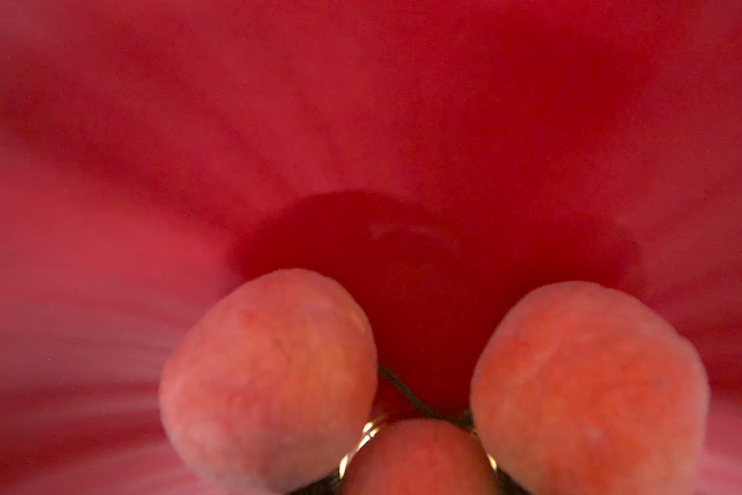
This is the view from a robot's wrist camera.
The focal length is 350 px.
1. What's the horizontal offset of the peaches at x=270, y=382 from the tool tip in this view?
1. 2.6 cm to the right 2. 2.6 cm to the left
2
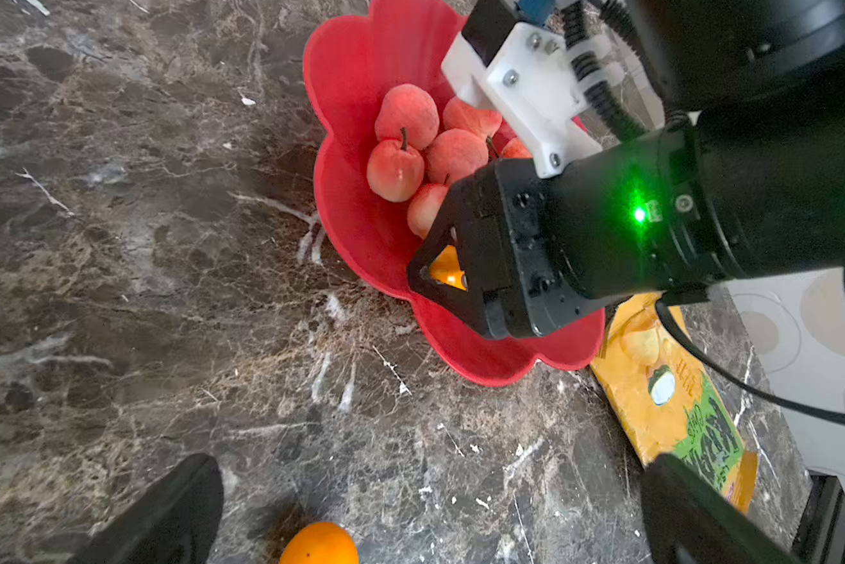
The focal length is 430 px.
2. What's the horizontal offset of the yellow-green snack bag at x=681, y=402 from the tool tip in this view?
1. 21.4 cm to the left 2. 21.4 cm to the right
2
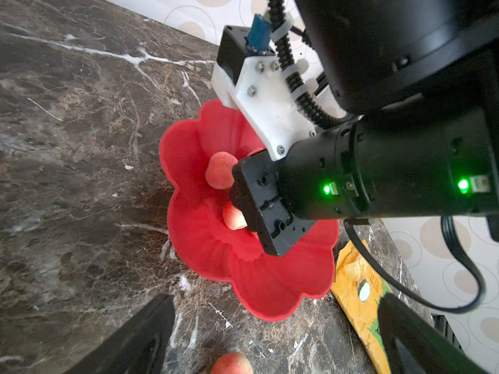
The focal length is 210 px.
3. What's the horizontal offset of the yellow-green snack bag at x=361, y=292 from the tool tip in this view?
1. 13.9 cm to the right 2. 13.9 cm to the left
1
